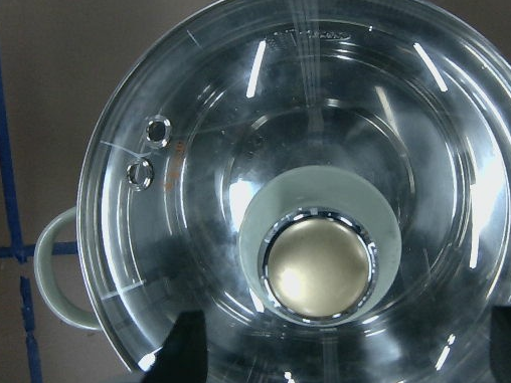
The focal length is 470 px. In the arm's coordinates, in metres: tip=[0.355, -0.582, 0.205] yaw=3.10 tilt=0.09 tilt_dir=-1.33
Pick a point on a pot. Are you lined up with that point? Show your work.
Pot: at (324, 170)
Where the gripper would land: (343, 310)
Gap right in the picture ~ -0.005 m
Gap up in the picture ~ 0.049 m
Picture right, in the arm's axes = (cos(yaw), sin(yaw)) = (cos(3.10), sin(3.10)) = (-0.999, 0.042)
Picture up, in the arm's axes = (-sin(yaw), cos(yaw)) = (-0.042, -0.999)
Move = gap right * picture right + gap up * picture up = -0.005 * (-0.999, 0.042) + 0.049 * (-0.042, -0.999) = (0.003, -0.049) m
Goal = tip + move = (0.355, -0.582) + (0.003, -0.049) = (0.358, -0.631) m
Distance to move = sqrt(0.003**2 + (-0.049)**2) = 0.049 m
Lined up (within 0.02 m)? 0.049 >= 0.02, so no
